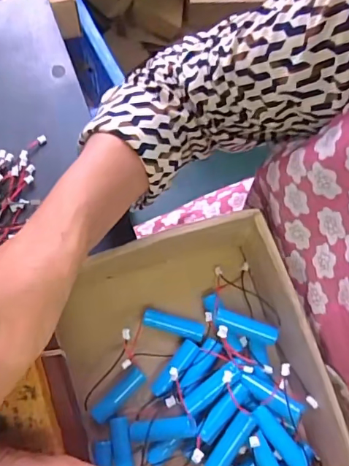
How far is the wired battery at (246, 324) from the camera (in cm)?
35.1
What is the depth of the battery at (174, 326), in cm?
36.4
